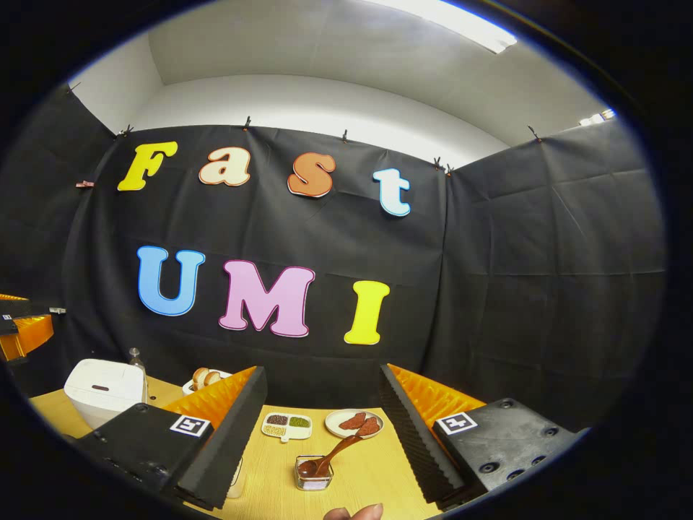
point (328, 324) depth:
86.3 centimeters.
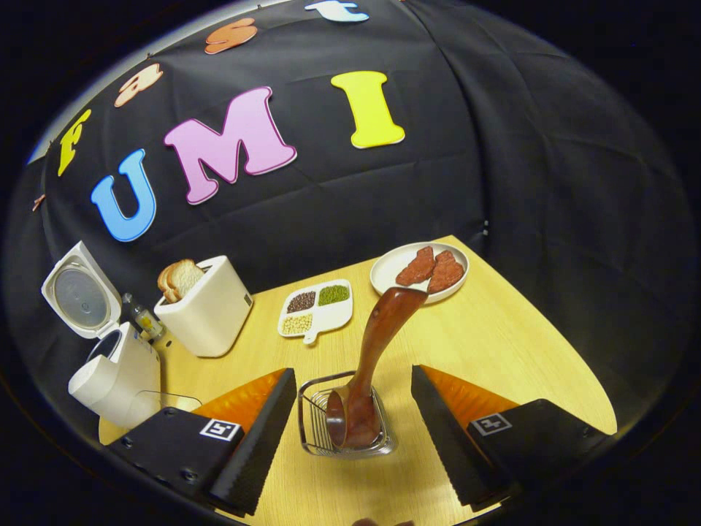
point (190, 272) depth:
39.9 centimeters.
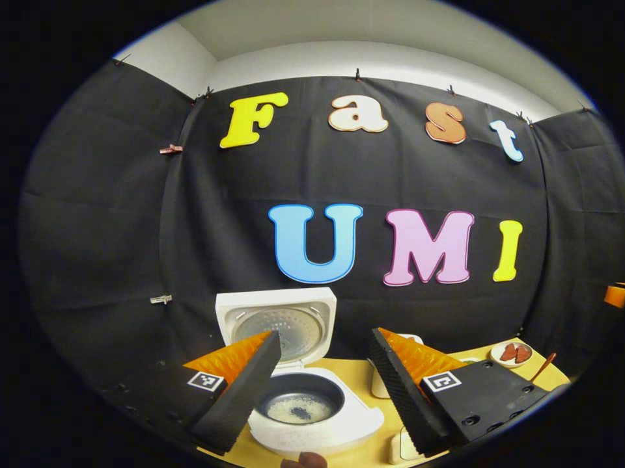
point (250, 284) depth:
75.0 centimeters.
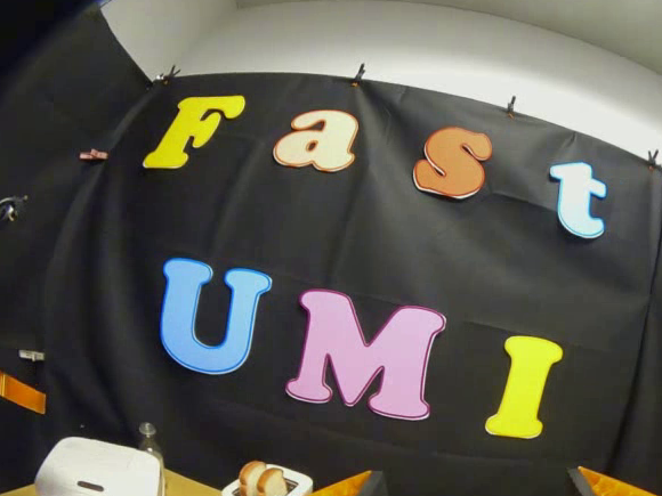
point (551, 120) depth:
116.2 centimeters.
